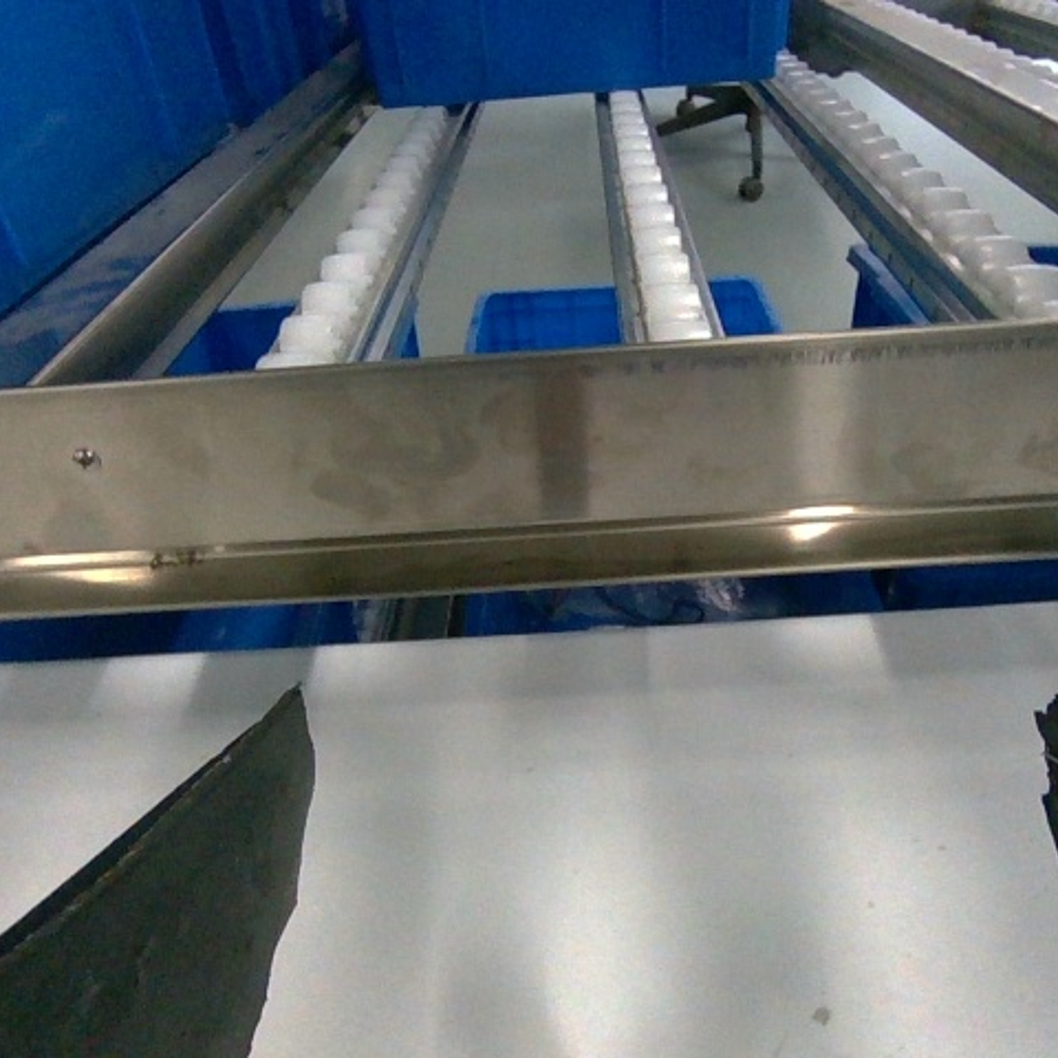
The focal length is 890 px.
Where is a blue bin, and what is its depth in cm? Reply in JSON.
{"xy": [430, 49], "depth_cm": 68.1}
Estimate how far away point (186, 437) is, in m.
0.280
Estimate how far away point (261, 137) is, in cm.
56.2
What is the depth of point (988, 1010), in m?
0.295
